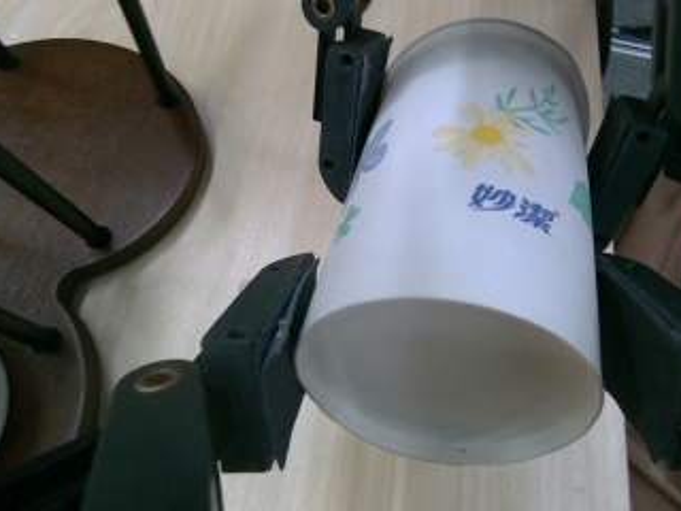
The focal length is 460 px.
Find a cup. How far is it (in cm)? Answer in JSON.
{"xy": [447, 356], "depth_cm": 6.9}
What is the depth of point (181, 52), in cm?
21.3
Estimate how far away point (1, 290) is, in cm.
15.2
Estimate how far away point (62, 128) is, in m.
0.177
